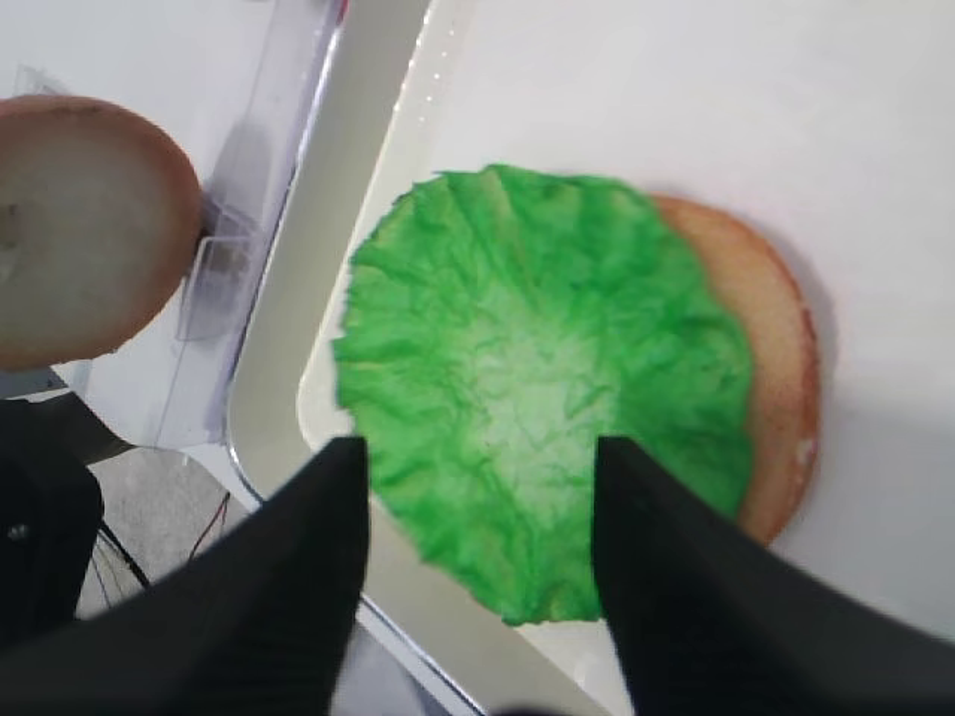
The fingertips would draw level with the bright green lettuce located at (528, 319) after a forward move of 0.074 m.
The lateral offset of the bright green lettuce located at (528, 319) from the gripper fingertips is 0.013 m to the right.
